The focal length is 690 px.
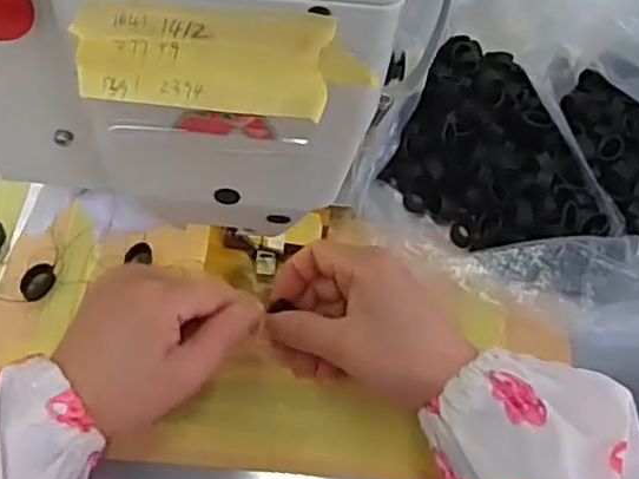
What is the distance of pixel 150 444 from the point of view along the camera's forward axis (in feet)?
1.214

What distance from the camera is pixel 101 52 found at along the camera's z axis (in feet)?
0.696

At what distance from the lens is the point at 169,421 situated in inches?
14.77

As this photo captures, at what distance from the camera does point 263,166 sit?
26.9 cm

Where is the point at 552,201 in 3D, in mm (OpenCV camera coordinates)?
(145, -26, 442)

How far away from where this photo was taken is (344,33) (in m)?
0.207

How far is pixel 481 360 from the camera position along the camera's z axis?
0.340 metres

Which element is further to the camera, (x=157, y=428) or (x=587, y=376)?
(x=157, y=428)

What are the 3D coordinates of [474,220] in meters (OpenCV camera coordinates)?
(0.098, -0.015, 0.452)

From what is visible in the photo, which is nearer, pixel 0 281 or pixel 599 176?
pixel 0 281

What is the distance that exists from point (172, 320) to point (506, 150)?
260 mm

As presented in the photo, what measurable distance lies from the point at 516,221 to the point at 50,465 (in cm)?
29.0

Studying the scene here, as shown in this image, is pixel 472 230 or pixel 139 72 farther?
pixel 472 230

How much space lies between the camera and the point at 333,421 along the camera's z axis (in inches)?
15.29

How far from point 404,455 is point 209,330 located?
12.1 centimetres

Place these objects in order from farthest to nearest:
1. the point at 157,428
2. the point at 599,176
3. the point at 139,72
the point at 599,176 → the point at 157,428 → the point at 139,72

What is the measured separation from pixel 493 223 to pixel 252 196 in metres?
0.204

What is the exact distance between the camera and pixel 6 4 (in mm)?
204

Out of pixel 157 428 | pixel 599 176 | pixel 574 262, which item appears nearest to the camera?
pixel 157 428

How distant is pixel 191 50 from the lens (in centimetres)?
21.4

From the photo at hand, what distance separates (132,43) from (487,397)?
0.718 feet

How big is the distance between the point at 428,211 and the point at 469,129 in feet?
0.210

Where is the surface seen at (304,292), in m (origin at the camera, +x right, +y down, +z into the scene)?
(-0.009, 0.027, 0.394)
